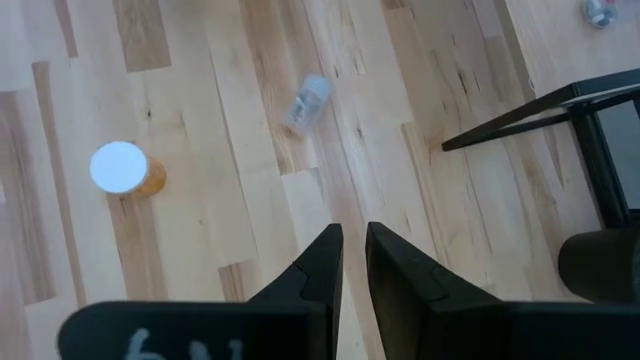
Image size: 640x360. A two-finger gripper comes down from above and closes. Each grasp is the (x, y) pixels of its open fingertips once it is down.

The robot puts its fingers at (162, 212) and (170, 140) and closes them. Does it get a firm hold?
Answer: No

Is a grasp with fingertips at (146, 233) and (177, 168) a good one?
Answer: No

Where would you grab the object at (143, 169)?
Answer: [[117, 205], [149, 141]]

